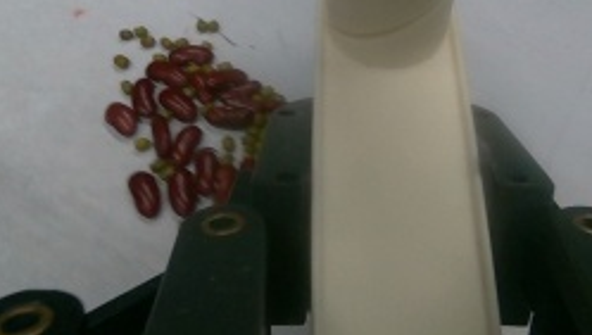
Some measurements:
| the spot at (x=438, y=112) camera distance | 89 mm |
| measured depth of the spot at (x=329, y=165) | 86 mm |
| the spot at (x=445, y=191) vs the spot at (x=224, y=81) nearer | the spot at (x=445, y=191) |
